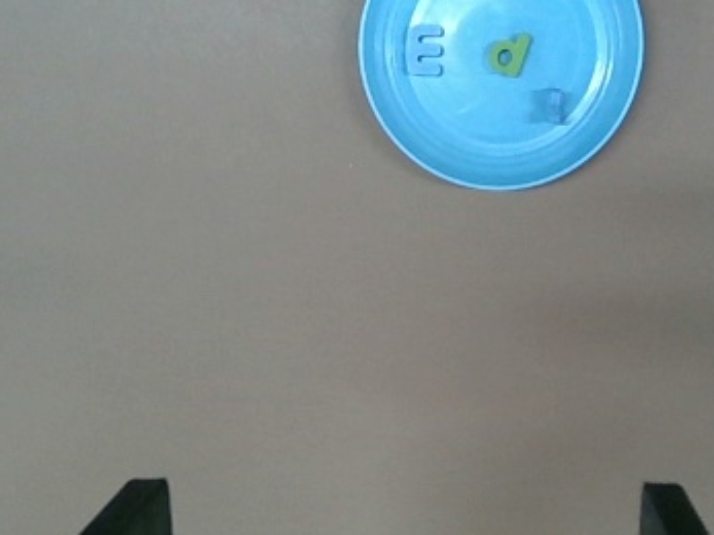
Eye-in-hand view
Operator: Distance of pixel (81, 276) from the lens? Report lengths in inches.
Robot: 26.2 inches from the camera.
Operator: From the camera, how far is pixel (11, 466)? Report lengths in inches.
Robot: Approximately 28.3 inches.
Operator: Which of pixel (614, 180) and pixel (25, 387) is at the greater distance from the camera?
Robot: Pixel (25, 387) is deeper.
Operator: how far away is pixel (79, 383) from the camera in this shot
Report lengths in inches.
Robot: The camera is 27.1 inches from pixel (79, 383).
Operator: Give me the depth of pixel (184, 194). Report lengths in inches.
Robot: Approximately 25.0 inches.
Operator: How far from the camera would you say pixel (515, 52) is? Report lengths in inches.
Robot: Around 22.0 inches.
Operator: What distance separates pixel (81, 276) from pixel (79, 383)? Report lengths in inches.
Robot: Roughly 3.6 inches.
Operator: Please give distance of pixel (614, 180) from pixel (184, 194). Report lengths in inches.
Robot: I get 13.0 inches.
